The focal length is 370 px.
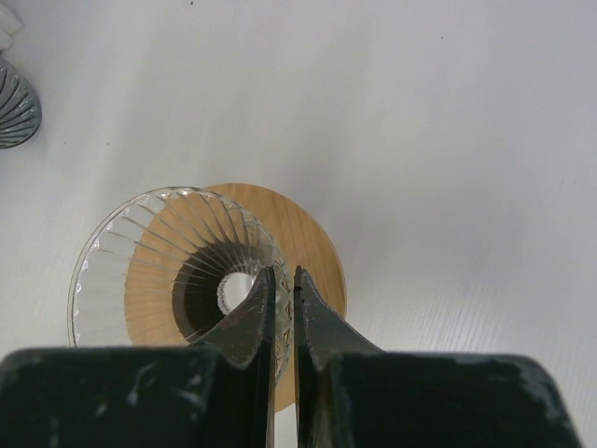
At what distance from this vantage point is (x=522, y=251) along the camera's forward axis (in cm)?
29.0

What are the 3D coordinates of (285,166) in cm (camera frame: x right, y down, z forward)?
(-1.2, -5.6, 33.7)

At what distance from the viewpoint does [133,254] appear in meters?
0.187

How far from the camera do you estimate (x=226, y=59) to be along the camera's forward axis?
0.361m

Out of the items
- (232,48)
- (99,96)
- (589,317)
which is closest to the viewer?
(589,317)

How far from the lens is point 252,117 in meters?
0.349

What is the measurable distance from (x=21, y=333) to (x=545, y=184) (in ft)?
1.697

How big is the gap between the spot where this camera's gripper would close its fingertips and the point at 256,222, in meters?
0.047

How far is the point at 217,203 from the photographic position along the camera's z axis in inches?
7.25

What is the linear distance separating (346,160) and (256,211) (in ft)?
0.528

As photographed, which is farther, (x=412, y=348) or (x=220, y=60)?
(x=220, y=60)

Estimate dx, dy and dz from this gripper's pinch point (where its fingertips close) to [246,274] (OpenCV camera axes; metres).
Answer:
(-0.025, 0.007, 0.057)

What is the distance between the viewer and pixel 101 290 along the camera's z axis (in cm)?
17.7

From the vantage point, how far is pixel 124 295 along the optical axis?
0.621ft

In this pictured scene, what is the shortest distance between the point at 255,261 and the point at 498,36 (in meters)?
0.291

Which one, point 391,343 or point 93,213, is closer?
point 391,343

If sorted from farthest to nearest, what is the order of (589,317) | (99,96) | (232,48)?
(99,96)
(232,48)
(589,317)

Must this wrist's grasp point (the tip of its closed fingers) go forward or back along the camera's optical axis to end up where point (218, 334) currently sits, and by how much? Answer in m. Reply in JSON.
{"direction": "back", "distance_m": 0.067}

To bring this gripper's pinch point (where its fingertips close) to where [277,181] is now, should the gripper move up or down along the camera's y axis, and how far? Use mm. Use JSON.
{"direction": "up", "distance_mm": 62}

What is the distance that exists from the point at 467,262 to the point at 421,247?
0.038 metres

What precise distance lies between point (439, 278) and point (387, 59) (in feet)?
0.653

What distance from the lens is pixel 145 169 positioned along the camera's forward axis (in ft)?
1.204

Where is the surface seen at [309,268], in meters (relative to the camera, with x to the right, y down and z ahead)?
(0.005, 0.020, 0.179)

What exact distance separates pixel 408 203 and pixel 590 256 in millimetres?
143

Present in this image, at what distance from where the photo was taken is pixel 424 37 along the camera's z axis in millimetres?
323

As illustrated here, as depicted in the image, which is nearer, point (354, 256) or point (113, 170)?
point (354, 256)

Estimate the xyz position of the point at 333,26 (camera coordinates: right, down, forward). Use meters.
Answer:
(0.033, -0.189, 0.342)
